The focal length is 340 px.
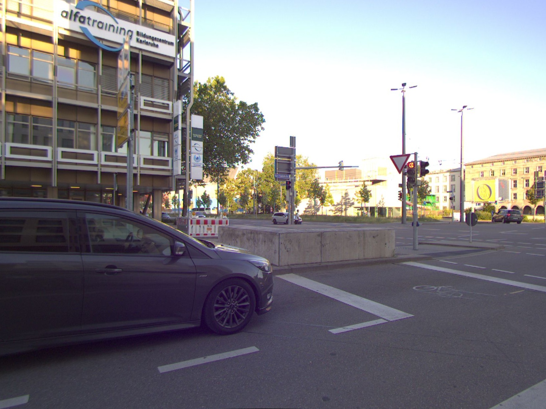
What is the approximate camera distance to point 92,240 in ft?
14.2

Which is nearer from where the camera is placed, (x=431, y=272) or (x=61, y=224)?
(x=61, y=224)

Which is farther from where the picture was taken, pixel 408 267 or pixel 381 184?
pixel 381 184

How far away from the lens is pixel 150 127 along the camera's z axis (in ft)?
81.9

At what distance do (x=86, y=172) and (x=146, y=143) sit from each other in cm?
890

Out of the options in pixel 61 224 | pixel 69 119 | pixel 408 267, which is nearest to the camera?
pixel 61 224

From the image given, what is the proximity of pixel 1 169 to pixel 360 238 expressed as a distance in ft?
68.2

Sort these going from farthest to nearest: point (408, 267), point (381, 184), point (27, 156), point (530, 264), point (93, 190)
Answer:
point (381, 184) → point (93, 190) → point (27, 156) → point (530, 264) → point (408, 267)

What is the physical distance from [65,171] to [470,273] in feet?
76.2

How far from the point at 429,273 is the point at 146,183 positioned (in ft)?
71.5

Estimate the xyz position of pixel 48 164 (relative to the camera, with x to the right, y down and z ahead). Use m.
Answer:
(-13.80, -2.34, 20.34)

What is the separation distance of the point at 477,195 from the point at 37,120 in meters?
79.1

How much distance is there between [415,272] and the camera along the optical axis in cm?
749

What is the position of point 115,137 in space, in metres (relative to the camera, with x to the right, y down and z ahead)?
(-4.21, -1.71, 8.90)

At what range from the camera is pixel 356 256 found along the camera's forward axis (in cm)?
892

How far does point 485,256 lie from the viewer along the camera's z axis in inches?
406

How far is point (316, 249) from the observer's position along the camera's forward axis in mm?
8202

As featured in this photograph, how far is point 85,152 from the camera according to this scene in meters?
22.4

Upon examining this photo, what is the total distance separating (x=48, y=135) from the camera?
23.7m

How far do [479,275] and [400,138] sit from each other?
106ft

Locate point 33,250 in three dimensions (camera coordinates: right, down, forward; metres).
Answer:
(-2.11, 0.39, 2.92)

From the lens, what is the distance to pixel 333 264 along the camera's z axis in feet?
26.5

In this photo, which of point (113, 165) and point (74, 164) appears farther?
point (113, 165)
